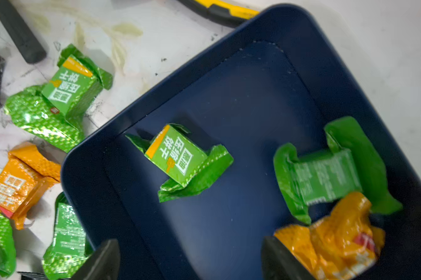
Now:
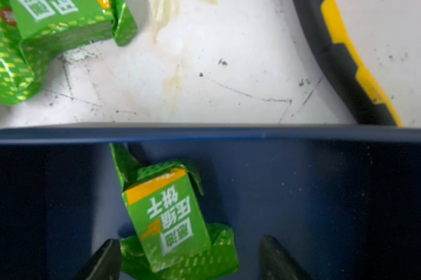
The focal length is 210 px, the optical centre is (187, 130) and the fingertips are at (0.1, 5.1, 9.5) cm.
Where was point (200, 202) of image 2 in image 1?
[188, 136]
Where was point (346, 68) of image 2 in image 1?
[223, 14]
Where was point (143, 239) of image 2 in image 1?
[169, 173]
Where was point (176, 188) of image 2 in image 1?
[169, 135]
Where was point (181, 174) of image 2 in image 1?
[167, 127]
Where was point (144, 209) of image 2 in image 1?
[160, 156]
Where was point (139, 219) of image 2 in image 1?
[160, 162]
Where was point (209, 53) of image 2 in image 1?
[154, 60]
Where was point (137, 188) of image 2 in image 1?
[150, 147]
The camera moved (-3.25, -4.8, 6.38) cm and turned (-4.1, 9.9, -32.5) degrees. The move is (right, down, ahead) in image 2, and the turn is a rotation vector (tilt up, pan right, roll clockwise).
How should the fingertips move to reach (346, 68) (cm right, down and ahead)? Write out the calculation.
Same point in image 1: (223, 14)
Lens distortion: small
Without the rotation = (223, 14) rotated by (4.1, -9.9, 32.5) degrees = (249, 28)
Shift in x = 249 - 346 = -97 px
Pixels from centre = 249 - 187 = 62 px
Depth = (focal length * move right - pixels from centre * move ahead) / shift = (210 * (-3.25) - 62 * 6.38) / (-97) = (-682.5 - 395.56) / (-97) = -1078.06 / (-97) = 11.1 cm
Right of the camera ~ 8.4 cm
Down from the camera ~ -3.1 cm
Offset = (right, down, depth) - fingertips = (8.4, -3.1, 11.1) - (0.1, 5.1, 9.5) = (8.3, -8.2, 1.6) cm
Would closing now pinch that exact spot? no
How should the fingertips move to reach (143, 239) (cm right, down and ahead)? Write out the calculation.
Same point in image 1: (169, 173)
Lens distortion: small
Without the rotation = (169, 173) rotated by (4.1, -9.9, 32.5) degrees = (117, 133)
Shift in y = 133 - 239 = -106 px
Pixels from centre = 133 - 130 = 3 px
Depth = (focal length * move down - pixels from centre * move ahead) / shift = (210 * (-4.8) - 3 * 6.38) / (-106) = (-1008 - 19.14) / (-106) = -1027.14 / (-106) = 9.7 cm
Right of the camera ~ -2.0 cm
Down from the camera ~ 4.7 cm
Offset = (right, down, depth) - fingertips = (-2.0, 4.7, 9.7) - (0.1, 5.1, 9.5) = (-2.1, -0.4, 0.2) cm
Would closing now pinch that exact spot? maybe
